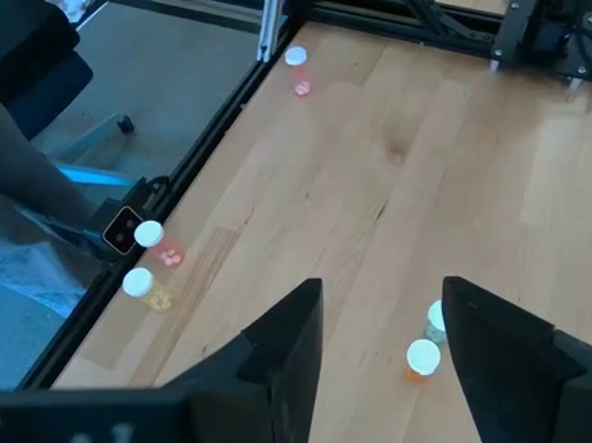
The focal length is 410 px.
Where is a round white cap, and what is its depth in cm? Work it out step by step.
Position in the image: (424, 352)
Opposite edges: (408, 349), (438, 364)
Apparent size = √((438 - 408)² + (364 - 349)²) = 34 px
Physical size ≈ 2.6 cm
Depth = focal length · physical size / apparent size = 410 · 2.6 / 34 = 31.4 cm
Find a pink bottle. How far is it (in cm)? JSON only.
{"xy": [150, 238], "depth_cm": 40.8}
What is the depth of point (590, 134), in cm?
50.4
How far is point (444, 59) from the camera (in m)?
0.586
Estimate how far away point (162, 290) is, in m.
0.422
